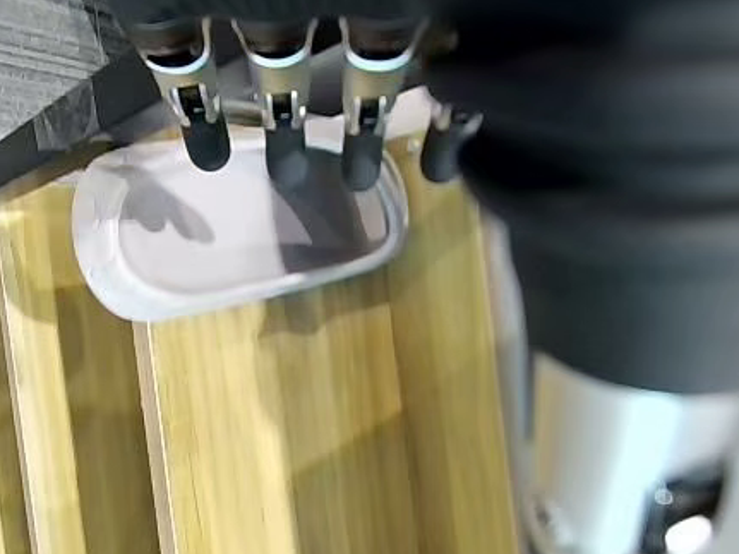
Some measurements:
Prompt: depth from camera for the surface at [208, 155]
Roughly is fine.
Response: The camera is 17 cm from the surface at [208, 155].

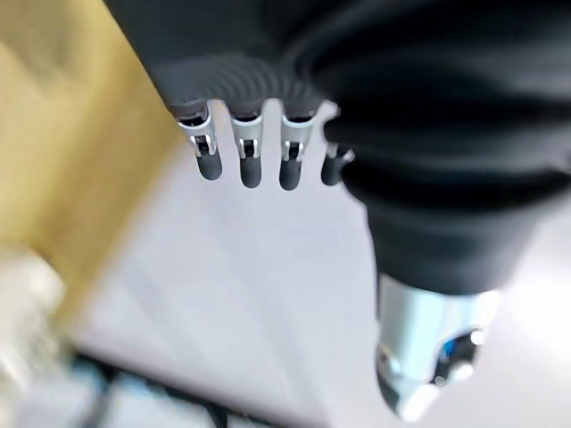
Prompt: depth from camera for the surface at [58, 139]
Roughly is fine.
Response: The camera is 21 cm from the surface at [58, 139].

